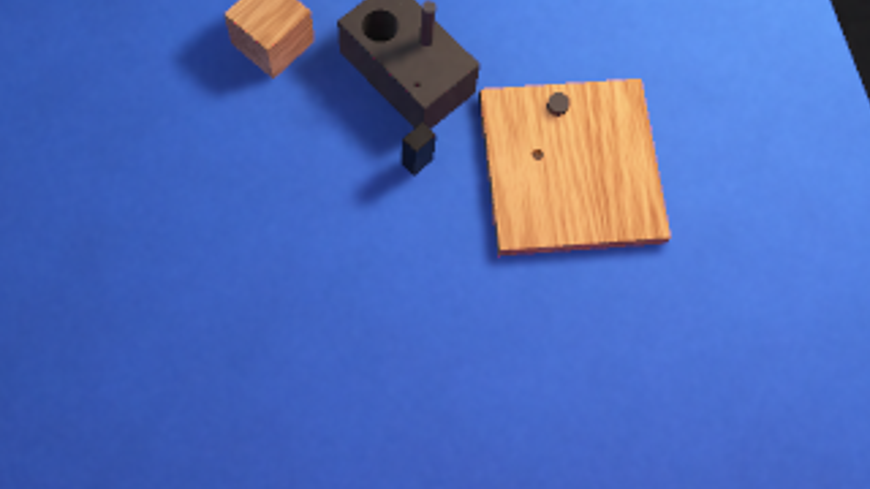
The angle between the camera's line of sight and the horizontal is 72 degrees.
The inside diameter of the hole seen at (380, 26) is 3.2 centimeters.
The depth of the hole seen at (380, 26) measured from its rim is 4.5 centimeters.
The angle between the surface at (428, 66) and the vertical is 90 degrees.
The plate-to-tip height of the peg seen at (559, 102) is 0.9 centimeters.
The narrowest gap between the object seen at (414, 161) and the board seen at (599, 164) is 4.6 centimeters.
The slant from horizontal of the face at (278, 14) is 1 degree.
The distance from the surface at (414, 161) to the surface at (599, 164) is 16.0 centimeters.
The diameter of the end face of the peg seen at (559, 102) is 1.9 centimeters.
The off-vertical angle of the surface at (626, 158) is 90 degrees.
